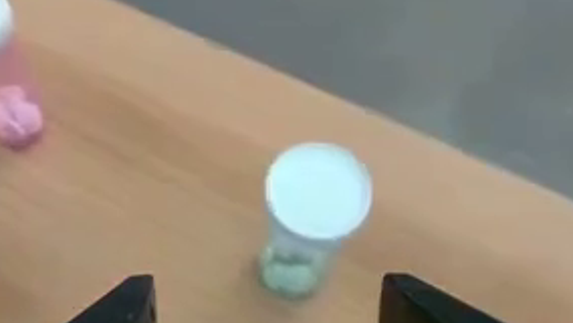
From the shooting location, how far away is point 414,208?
0.23 meters

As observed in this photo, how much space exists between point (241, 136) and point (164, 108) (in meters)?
0.03

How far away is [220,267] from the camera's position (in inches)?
8.36

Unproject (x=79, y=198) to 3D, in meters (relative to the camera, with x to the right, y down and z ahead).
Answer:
(-0.071, 0.013, 0.217)

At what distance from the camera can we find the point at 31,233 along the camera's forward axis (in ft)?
0.69

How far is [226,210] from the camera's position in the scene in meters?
0.22

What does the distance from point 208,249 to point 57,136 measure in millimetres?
69

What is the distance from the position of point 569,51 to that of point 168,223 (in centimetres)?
147.9

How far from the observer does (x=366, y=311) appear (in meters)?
0.21

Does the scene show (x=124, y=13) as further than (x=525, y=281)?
Yes

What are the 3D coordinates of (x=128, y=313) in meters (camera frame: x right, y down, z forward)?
(-0.021, 0.020, 0.085)

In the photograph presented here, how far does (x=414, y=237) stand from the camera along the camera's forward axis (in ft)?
0.74

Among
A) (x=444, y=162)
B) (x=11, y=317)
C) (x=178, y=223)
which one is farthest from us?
(x=444, y=162)

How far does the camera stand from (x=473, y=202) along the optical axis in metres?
0.23

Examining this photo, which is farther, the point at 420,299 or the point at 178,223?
the point at 178,223

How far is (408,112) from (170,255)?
1.19 m

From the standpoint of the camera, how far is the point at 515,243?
0.747 feet

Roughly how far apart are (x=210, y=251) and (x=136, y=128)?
54mm

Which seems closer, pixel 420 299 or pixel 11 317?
pixel 420 299

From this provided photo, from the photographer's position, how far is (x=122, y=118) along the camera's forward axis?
0.23m

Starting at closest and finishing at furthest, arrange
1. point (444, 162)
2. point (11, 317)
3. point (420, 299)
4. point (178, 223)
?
point (420, 299) → point (11, 317) → point (178, 223) → point (444, 162)

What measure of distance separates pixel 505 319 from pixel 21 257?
0.16 metres

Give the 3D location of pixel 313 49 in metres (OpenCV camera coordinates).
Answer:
(0.052, -0.229, 1.372)
